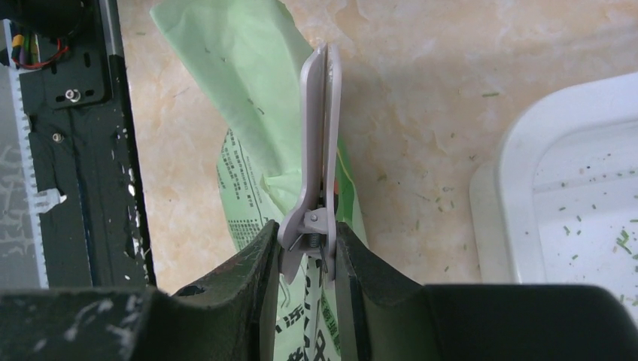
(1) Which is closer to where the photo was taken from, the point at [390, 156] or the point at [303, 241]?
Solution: the point at [303, 241]
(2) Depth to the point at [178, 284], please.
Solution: 34.4 cm
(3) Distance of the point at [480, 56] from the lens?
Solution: 30.1 cm
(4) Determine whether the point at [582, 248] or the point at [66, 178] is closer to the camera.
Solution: the point at [582, 248]
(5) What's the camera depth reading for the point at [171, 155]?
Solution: 34.3 cm
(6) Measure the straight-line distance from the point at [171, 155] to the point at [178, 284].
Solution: 13.8 cm
